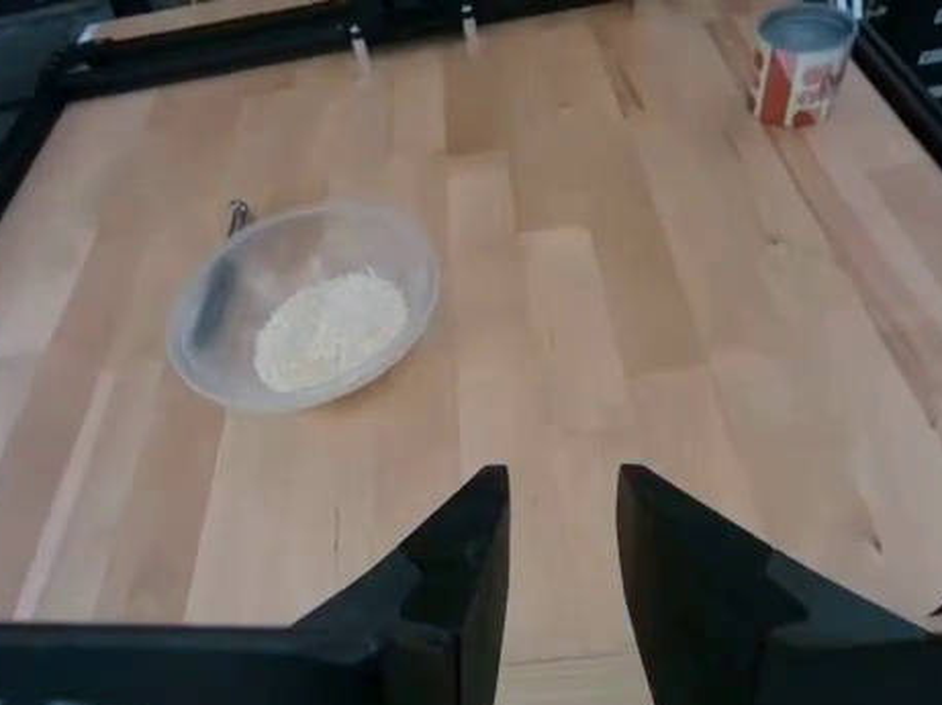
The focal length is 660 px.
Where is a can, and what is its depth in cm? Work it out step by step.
Pixel: (804, 31)
Endpoints: (754, 61), (845, 69)
Span in pixels = √((845 − 754)² + (69 − 61)²) = 91 px
Physical span ≈ 6.1 cm
Distance = focal length × physical span ÷ span in pixels = 660 × 6.1 ÷ 91 = 44.2 cm
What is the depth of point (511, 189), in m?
0.48
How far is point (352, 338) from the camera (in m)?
0.40
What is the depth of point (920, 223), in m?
0.41
